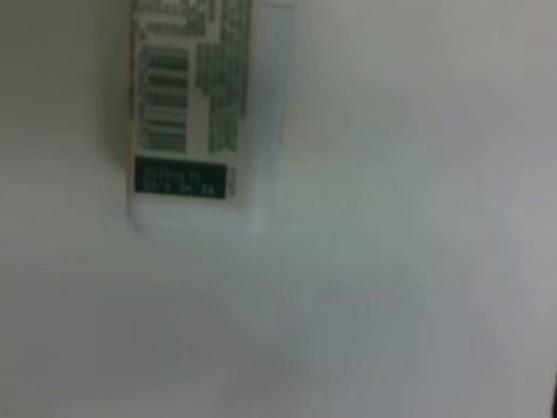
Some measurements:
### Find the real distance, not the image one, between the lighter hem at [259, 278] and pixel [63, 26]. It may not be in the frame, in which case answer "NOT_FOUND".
NOT_FOUND

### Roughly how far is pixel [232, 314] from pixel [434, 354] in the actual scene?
7.1 cm

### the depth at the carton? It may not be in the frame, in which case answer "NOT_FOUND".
18.0 cm

